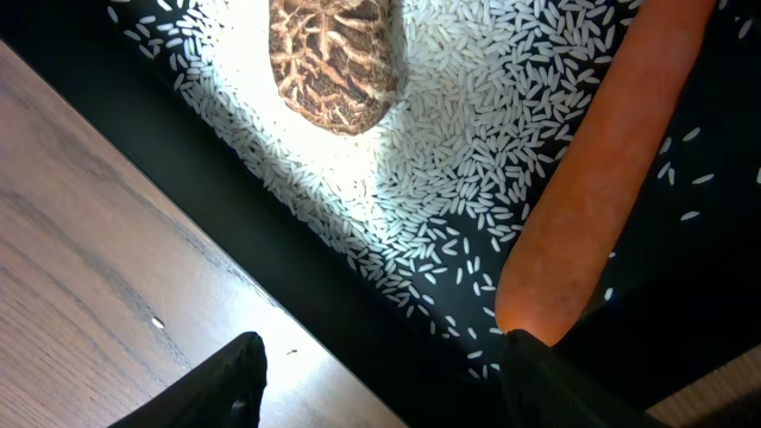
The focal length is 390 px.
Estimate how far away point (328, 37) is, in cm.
11.7
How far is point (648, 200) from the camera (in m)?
0.147
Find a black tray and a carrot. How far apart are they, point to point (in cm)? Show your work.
Black tray: at (678, 325), depth: about 13.6 cm
Carrot: at (574, 225), depth: about 12.6 cm
Difference in the image plane: about 5.6 cm
Depth difference = 13.6 - 12.6 = 1.0 cm
Straight-line distance = sqrt(difference in the image plane^2 + depth difference^2) = sqrt(5.6^2 + 1.0^2) = 5.7 cm
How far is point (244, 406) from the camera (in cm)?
8.3
